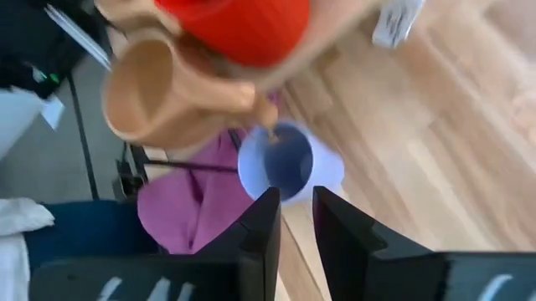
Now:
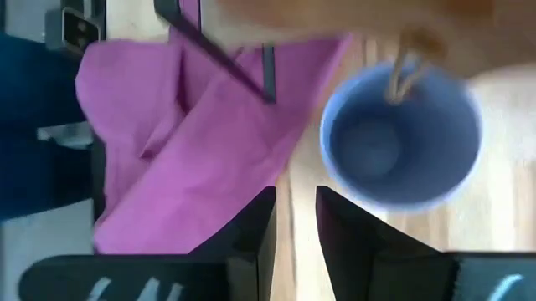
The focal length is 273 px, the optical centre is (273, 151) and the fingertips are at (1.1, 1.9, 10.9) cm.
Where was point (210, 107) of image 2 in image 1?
[213, 193]
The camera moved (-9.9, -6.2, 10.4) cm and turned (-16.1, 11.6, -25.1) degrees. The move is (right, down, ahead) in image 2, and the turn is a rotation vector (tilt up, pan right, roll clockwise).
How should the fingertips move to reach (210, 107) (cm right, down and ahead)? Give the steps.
In image 1: (213, 193)
Lens distortion: small
Corrected for the turn = (213, 193) rotated by (16.1, -11.6, 25.1) degrees = (156, 73)
Shift in x = 156 - 210 = -54 px
Pixels from centre = 156 - 273 = -117 px
Depth = (focal length × move right - pixels from centre × move ahead) / shift = (273 × (-9.9) - (-117) × 10.4) / (-54) = (-2702.7 - (-1216.8)) / (-54) = -1485.9 / (-54) = 27.5 cm
Right of the camera = (x - centre x) × depth / focal length = (210 - 273) × 27.5 / 273 = -6.3 cm
Down from the camera = (y - centre y) × depth / focal length = (107 - 151) × 27.5 / 273 = -4.4 cm
From the fingertips = (right, down, depth) - fingertips = (-6.3, -4.4, 27.5) - (1.1, 1.9, 10.9) = (-7.4, -6.3, 16.6) cm
If I closed now, would that point be between the fingertips? no
